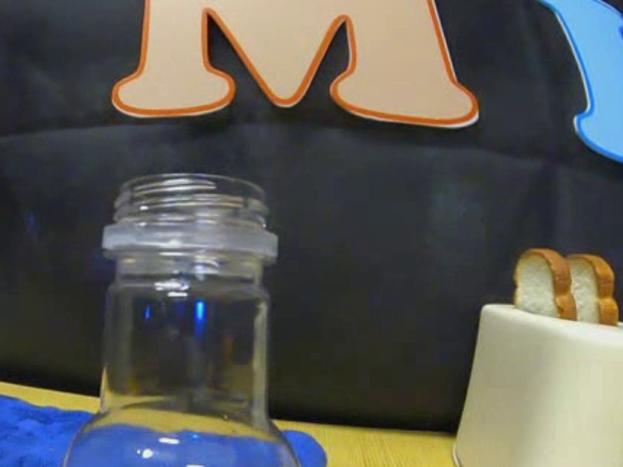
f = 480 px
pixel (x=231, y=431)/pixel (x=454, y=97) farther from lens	pixel (x=454, y=97)
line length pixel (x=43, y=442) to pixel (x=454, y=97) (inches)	20.8
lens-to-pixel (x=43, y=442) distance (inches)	10.6
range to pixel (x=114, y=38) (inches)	18.9
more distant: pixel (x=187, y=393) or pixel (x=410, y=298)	pixel (x=410, y=298)
